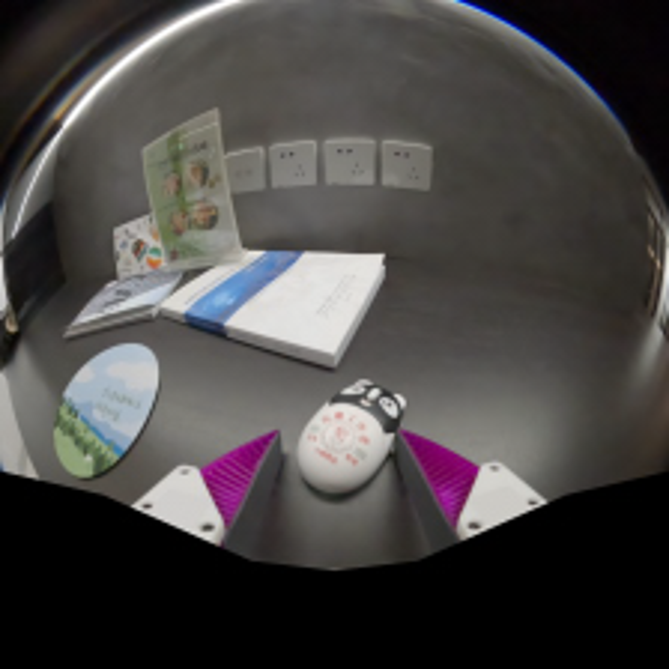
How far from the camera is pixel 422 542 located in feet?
0.406

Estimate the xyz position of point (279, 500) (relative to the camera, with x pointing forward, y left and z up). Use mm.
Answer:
(156, 40, -119)

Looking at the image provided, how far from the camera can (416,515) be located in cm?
14.2

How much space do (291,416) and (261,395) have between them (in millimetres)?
39

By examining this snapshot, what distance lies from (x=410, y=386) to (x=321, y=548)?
16.7 centimetres

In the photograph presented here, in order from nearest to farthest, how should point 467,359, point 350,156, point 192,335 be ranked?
point 467,359, point 192,335, point 350,156

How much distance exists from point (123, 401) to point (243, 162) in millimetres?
452

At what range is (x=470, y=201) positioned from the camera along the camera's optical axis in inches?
15.40

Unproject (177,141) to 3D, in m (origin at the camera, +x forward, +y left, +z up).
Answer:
(0.309, 0.292, 0.356)

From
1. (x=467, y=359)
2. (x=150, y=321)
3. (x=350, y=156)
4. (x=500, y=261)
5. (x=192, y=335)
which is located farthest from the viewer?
(x=500, y=261)

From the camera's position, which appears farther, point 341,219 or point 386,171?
point 341,219

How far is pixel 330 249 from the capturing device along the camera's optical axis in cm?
49.8

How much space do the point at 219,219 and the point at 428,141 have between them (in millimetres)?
400

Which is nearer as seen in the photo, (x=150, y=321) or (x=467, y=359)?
(x=467, y=359)

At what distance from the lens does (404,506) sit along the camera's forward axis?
149 mm

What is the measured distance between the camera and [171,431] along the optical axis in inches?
7.78

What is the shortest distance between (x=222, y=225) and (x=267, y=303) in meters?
0.217

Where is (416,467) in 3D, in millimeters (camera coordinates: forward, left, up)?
(111, -40, -65)

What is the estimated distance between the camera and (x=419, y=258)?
1.577 ft

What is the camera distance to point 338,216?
1.492 ft

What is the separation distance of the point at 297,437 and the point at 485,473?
151mm

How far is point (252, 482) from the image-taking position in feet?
0.320
